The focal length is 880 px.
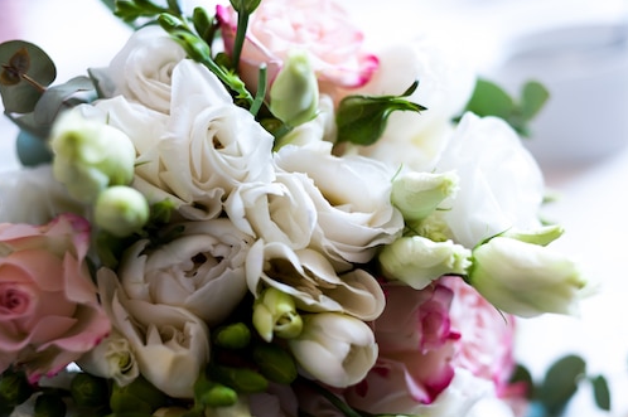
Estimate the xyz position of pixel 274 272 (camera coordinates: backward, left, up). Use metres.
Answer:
(-0.36, 0.02, -0.03)

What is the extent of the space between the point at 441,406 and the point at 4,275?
195 mm

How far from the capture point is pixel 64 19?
1.35 m

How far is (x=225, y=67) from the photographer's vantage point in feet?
1.38

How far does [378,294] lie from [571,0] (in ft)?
2.92

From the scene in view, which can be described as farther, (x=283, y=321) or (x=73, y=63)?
(x=73, y=63)

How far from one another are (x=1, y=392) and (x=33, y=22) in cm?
108

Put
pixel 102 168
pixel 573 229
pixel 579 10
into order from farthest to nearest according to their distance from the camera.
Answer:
pixel 579 10 > pixel 573 229 > pixel 102 168

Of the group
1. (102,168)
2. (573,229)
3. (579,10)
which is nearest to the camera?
(102,168)

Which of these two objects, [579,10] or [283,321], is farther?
[579,10]

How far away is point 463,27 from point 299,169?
0.79m

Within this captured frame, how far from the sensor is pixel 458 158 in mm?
407

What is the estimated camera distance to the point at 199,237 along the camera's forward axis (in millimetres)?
360

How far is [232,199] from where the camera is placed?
0.35m

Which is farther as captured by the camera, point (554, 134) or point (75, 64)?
point (75, 64)

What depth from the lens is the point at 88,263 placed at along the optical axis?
393 mm

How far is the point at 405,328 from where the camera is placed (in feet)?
1.28

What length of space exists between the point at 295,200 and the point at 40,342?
114 mm

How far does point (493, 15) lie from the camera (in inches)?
44.8

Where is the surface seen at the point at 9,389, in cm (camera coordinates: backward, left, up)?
(-36, 12, -7)

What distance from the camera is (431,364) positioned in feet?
1.30

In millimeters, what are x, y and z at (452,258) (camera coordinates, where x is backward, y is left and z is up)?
(-344, -54, -20)

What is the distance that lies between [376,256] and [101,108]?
0.44 ft
